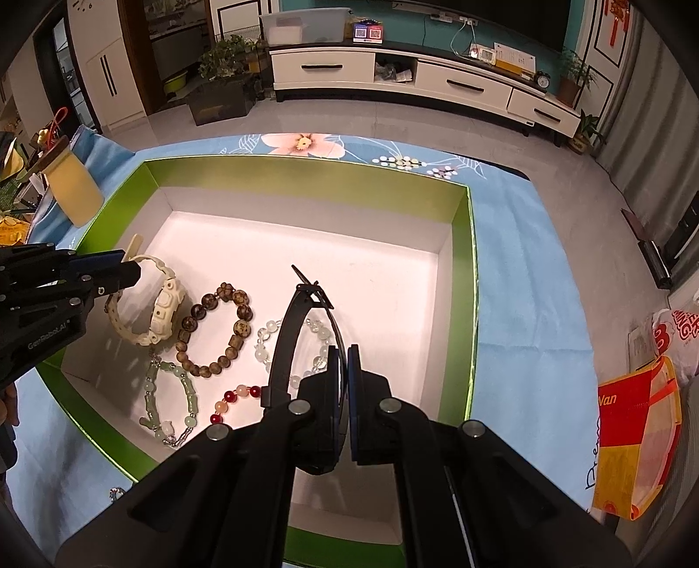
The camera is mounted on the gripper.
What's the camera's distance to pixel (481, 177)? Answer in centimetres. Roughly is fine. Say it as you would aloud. Twenty-eight centimetres.
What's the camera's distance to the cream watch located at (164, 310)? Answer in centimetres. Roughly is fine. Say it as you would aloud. Fifteen centimetres.
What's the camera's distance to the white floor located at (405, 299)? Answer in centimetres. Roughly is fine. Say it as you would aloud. Nineteen centimetres.
